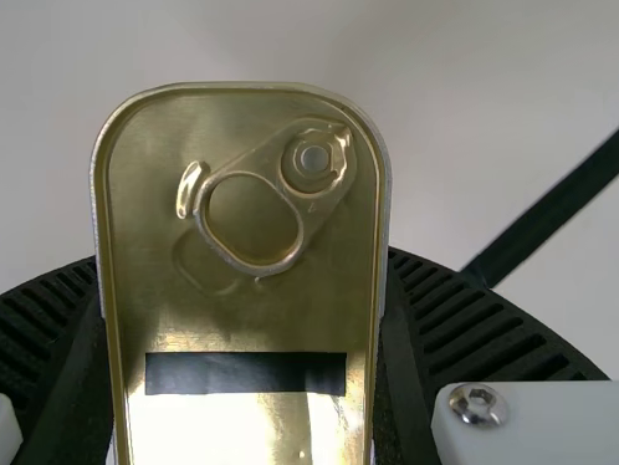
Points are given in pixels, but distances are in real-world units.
Determine the distance from the spot at pixel (31, 198) to the spot at pixel (209, 0). Round it.
0.13 metres
Determine the distance from the spot at pixel (353, 224) to the spot at pixel (154, 228). Round it.
0.04 metres
Determine the distance from the spot at pixel (612, 54) to the spot at pixel (97, 322). Round it.
0.26 metres
How much distance separates the camera from the spot at pixel (612, 54)? Round it.
0.24 metres
As seen in the photo, which lies farther from the camera: the spot at pixel (209, 0) or the spot at pixel (353, 224)?
the spot at pixel (209, 0)
What's the depth to the spot at pixel (97, 322)? Round it.
0.09 metres
How big is the depth gap between the spot at pixel (31, 198) and the spot at pixel (154, 228)? Round it.
0.15 metres
Work out how far the spot at pixel (73, 200) is from the camera's viewpoint. Round it.
0.24 metres
